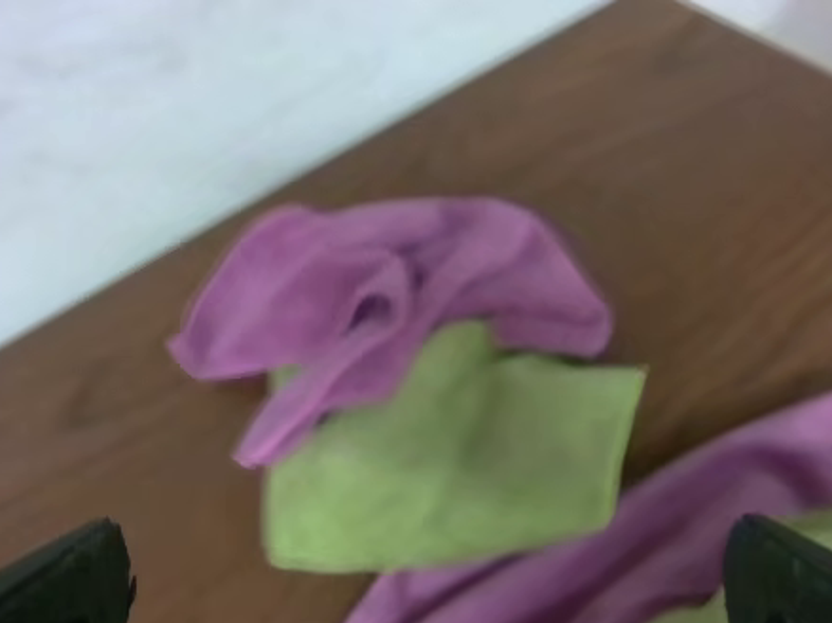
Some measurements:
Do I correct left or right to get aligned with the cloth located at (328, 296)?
Left

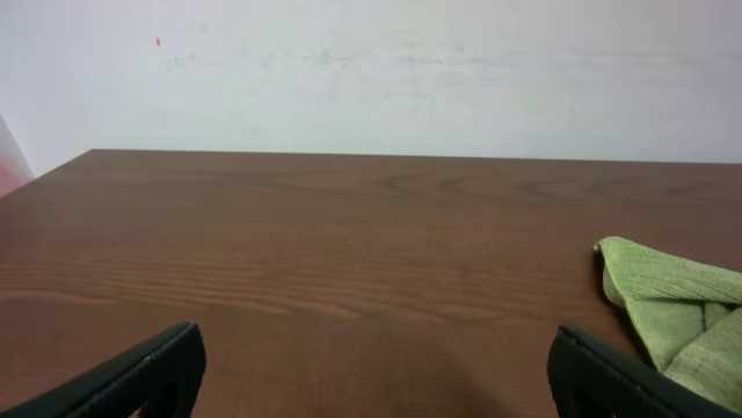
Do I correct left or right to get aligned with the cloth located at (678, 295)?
Right

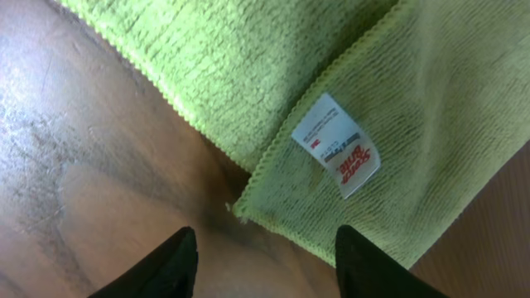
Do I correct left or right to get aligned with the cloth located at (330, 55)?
Right

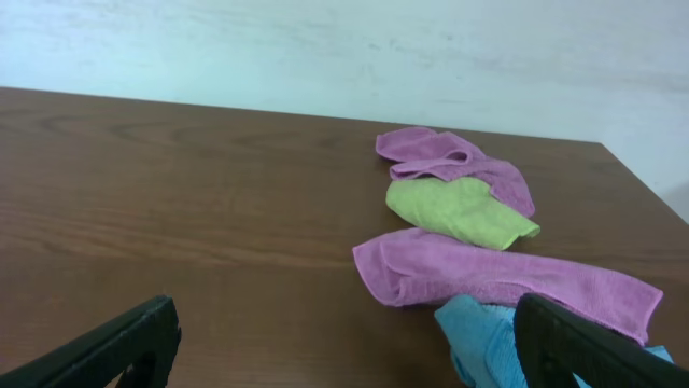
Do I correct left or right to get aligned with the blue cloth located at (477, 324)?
Right

